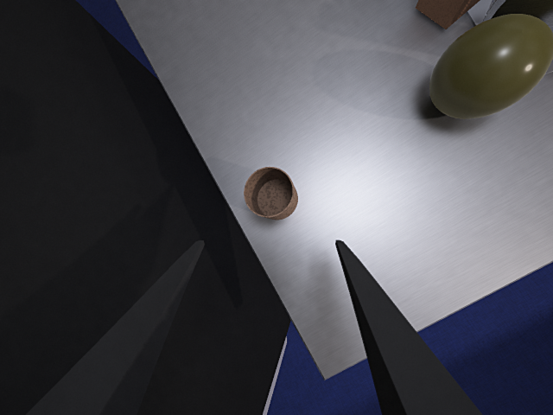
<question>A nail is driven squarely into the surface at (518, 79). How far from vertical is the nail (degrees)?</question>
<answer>49°</answer>
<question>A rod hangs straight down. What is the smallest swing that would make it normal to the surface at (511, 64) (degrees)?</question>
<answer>35°</answer>
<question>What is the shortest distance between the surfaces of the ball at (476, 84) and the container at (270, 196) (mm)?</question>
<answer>138 millimetres</answer>
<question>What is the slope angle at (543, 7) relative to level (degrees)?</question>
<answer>90°</answer>
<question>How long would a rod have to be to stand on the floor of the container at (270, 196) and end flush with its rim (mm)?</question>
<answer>38 millimetres</answer>
